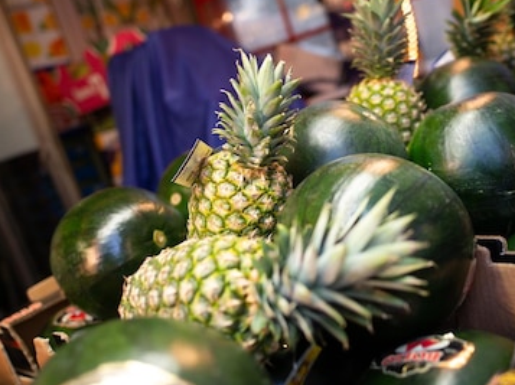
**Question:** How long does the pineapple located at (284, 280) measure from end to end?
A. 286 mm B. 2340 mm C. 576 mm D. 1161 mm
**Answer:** A

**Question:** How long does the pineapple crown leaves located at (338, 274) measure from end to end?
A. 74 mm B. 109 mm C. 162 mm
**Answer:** C

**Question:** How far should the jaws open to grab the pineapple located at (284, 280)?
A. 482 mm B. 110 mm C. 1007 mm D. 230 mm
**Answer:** B

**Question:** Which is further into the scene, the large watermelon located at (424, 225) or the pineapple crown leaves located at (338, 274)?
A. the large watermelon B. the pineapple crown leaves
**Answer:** A

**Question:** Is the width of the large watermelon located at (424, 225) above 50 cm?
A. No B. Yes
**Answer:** A

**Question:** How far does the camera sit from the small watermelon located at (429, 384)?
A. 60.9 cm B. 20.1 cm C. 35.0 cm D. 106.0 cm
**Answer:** A

